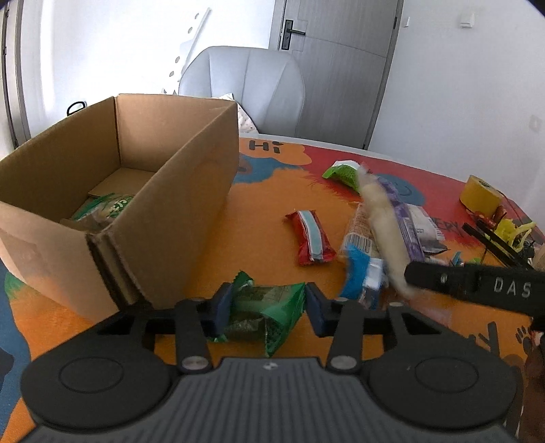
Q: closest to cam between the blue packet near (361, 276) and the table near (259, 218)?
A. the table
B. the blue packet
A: B
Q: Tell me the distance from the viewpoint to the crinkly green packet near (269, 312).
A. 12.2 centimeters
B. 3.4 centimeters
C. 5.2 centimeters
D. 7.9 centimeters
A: A
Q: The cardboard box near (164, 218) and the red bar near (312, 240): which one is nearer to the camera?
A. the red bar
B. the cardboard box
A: B
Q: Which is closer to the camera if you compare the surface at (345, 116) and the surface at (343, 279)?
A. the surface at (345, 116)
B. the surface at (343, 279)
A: B
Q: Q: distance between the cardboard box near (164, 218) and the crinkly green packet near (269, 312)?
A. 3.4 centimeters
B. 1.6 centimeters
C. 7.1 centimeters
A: C
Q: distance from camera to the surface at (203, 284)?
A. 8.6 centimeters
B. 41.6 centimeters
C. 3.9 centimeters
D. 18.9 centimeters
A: D
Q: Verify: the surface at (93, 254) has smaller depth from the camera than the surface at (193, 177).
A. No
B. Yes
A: B
